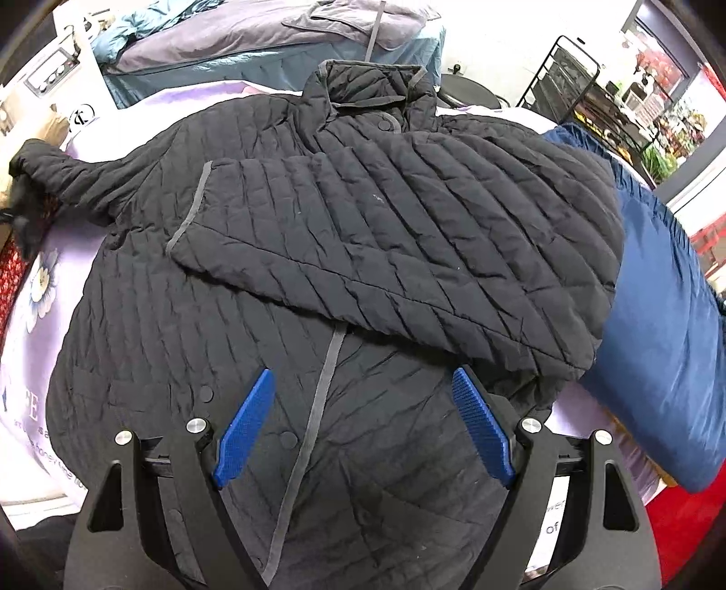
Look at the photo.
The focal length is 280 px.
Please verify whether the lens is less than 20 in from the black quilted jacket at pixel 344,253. Yes
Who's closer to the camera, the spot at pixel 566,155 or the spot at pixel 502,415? The spot at pixel 502,415
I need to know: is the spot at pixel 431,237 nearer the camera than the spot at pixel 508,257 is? No
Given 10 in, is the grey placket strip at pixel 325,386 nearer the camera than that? Yes
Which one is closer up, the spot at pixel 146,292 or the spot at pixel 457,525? The spot at pixel 457,525
